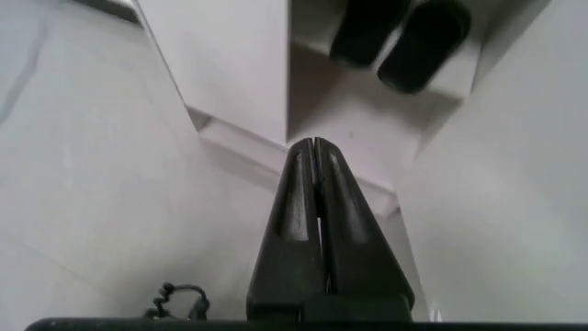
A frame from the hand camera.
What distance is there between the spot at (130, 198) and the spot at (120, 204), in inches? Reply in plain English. The spot at (130, 198) and the spot at (120, 204) are 1.1 inches apart.
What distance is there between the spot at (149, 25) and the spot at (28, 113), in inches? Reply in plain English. The spot at (149, 25) and the spot at (28, 113) are 27.4 inches apart.
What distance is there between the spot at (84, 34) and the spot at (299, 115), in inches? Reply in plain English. The spot at (84, 34) and the spot at (299, 115) are 35.5 inches apart.
